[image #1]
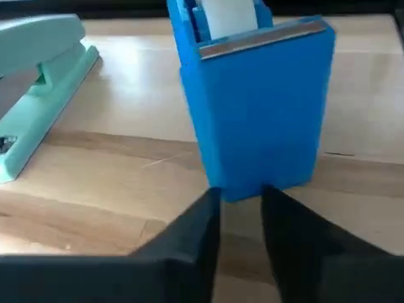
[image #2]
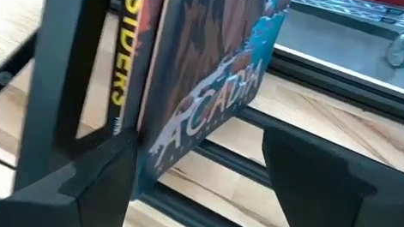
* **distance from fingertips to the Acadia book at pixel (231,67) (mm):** 69
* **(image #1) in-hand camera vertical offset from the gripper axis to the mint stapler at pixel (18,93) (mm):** 34 up
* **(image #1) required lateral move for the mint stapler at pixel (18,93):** left
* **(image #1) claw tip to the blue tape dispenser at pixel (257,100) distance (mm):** 42
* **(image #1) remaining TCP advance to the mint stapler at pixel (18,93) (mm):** 54
